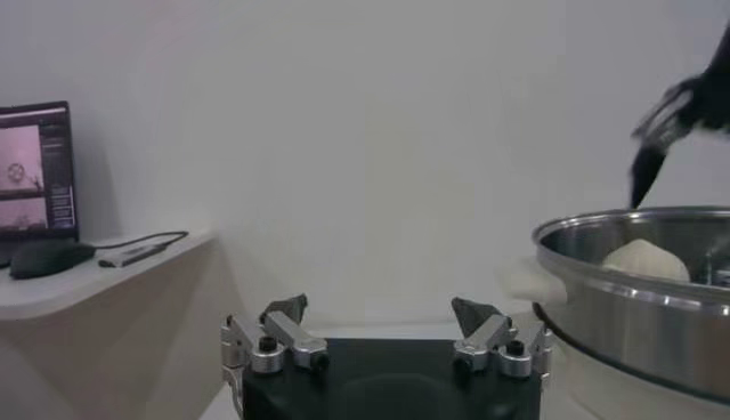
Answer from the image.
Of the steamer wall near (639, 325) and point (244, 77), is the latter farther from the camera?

yes

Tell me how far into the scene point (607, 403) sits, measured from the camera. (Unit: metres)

Its depth is about 0.284 metres.

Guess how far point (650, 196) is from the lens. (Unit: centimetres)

The depth is 61.8 centimetres.

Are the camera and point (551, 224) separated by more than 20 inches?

no

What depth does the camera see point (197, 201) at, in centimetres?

Close to 71.3 centimetres.

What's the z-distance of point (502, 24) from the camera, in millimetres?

Maybe 612 millimetres.

